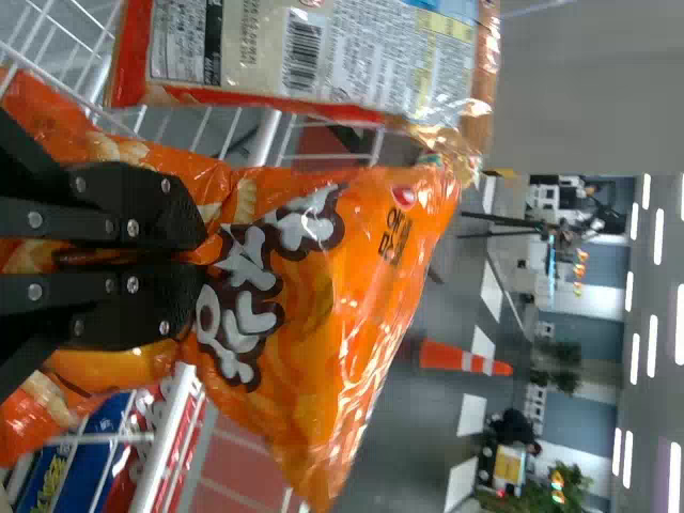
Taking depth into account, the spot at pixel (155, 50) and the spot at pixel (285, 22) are 7 cm apart.
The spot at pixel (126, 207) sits 12 cm from the camera.
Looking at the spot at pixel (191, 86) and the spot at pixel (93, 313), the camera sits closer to the spot at pixel (93, 313).
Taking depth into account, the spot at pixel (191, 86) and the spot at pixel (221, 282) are 12 cm apart.
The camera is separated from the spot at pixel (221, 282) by 15 cm.
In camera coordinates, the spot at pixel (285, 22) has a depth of 21 cm.
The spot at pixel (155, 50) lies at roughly 21 cm from the camera.
